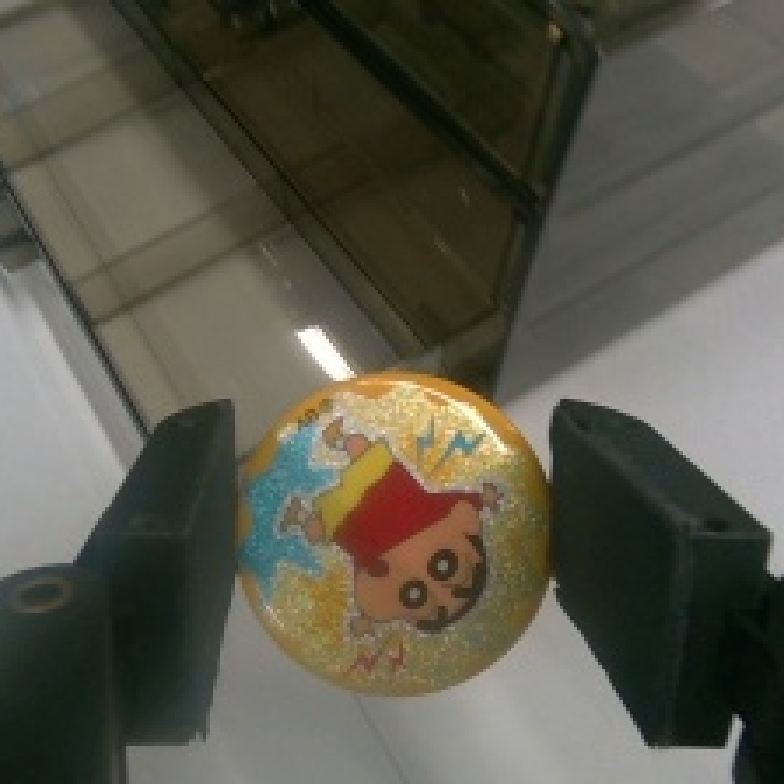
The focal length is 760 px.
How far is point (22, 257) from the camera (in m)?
0.20
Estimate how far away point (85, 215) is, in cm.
22.9
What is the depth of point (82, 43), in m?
0.27
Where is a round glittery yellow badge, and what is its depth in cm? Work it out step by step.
Location: (393, 512)
Edges: (393, 376), (393, 694)
Span in the image = 694 - 376 = 318 px
Actual span ≈ 3.6 cm
Depth = focal length * actual span / span in the image = 760 * 3.6 / 318 = 8.6 cm
